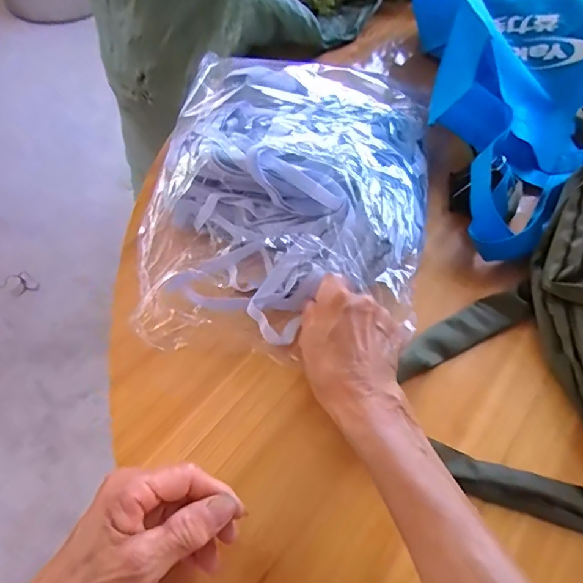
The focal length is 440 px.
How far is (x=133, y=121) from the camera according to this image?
70.5cm

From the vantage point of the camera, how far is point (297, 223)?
1.330 ft

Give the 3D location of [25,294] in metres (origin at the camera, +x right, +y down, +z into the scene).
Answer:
(-0.751, 0.008, 1.255)

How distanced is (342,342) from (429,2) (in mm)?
458

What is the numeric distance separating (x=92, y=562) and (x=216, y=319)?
19.8cm

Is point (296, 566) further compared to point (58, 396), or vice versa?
point (58, 396)

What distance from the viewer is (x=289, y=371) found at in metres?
0.363

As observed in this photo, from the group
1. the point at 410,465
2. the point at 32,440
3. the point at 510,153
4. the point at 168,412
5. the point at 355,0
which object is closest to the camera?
the point at 410,465

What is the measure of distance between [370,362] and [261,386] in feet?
0.340

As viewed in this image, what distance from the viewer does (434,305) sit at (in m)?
0.404

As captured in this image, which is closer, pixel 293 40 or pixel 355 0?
pixel 293 40

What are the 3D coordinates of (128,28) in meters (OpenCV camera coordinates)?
(-0.221, -0.358, 0.603)

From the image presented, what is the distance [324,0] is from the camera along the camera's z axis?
57.9cm

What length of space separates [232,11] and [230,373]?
0.469m

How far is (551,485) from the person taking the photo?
12.46 inches

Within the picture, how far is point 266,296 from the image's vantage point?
1.213 ft

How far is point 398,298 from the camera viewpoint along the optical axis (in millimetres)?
338

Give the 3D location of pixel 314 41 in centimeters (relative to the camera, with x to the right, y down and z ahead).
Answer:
(3.0, -32.9, 58.4)

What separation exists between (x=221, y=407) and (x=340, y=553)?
13.1 cm

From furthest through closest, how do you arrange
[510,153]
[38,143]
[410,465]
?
1. [38,143]
2. [510,153]
3. [410,465]

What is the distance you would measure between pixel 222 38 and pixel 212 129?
0.826 ft

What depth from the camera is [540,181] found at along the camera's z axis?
18.94 inches

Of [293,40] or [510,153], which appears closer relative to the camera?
[510,153]
